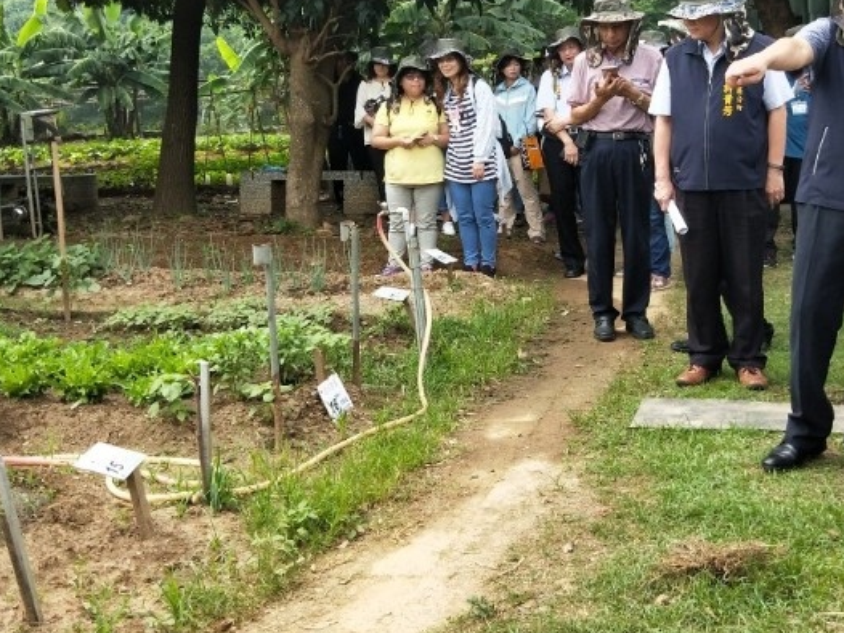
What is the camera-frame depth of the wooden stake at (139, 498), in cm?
442.2
